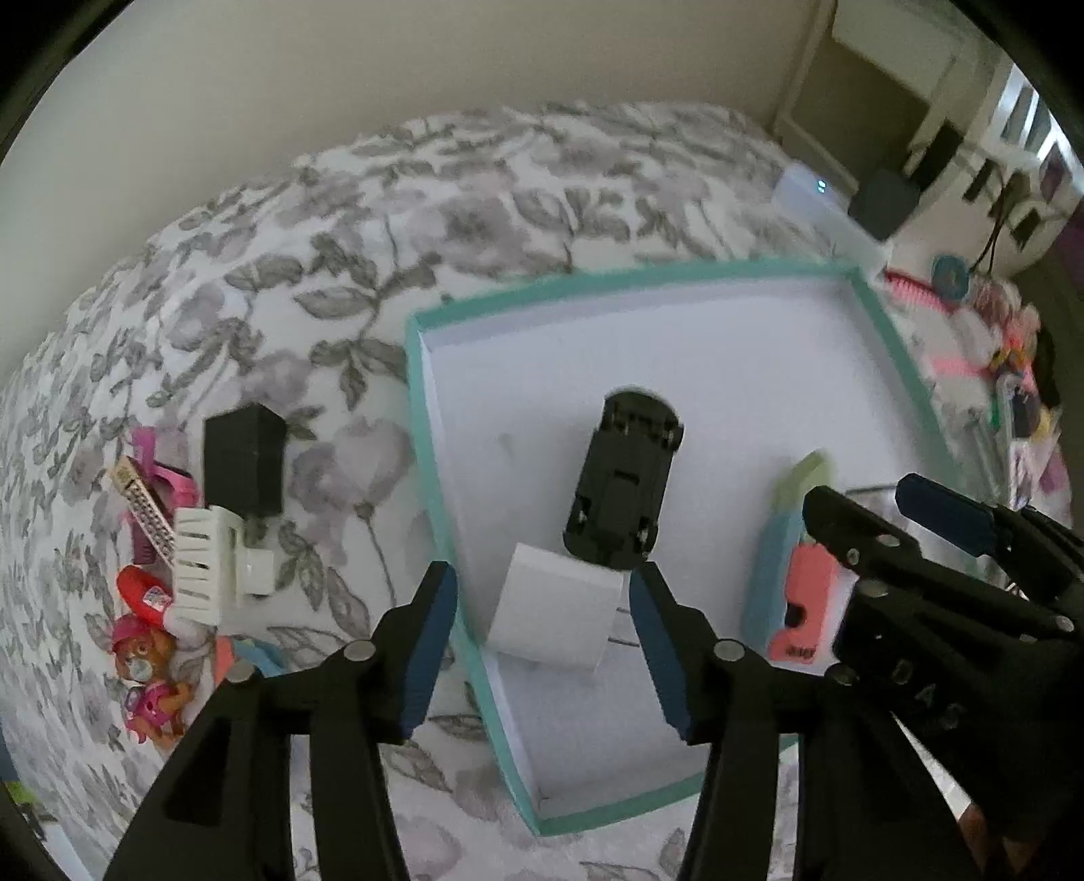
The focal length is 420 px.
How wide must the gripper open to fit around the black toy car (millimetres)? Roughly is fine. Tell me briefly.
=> The black toy car: about 33 millimeters.
